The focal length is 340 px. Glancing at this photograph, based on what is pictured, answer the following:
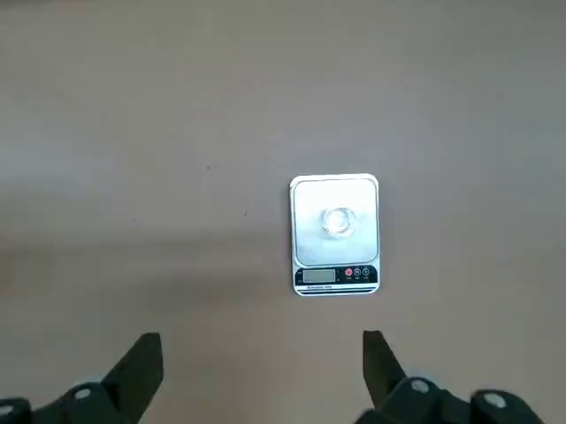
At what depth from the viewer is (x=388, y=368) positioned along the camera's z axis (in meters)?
0.107

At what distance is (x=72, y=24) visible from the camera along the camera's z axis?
57.0cm

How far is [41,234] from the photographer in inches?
23.20

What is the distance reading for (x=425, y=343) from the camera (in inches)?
23.60

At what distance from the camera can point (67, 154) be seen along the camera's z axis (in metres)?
0.582

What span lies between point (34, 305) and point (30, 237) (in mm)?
120

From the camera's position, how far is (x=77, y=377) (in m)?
0.599

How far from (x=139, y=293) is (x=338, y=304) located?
0.348 m

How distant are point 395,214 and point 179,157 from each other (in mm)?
382

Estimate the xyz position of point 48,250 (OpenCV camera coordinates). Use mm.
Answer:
(-410, 64, 591)

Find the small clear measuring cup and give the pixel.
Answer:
(338, 221)

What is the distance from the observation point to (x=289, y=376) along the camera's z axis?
1.975ft

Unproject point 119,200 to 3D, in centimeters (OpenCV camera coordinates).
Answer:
(-28.3, -2.3, 58.7)

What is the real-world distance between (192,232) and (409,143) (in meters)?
0.402

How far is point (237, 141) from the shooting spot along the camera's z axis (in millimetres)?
582

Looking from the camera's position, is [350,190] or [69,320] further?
[69,320]
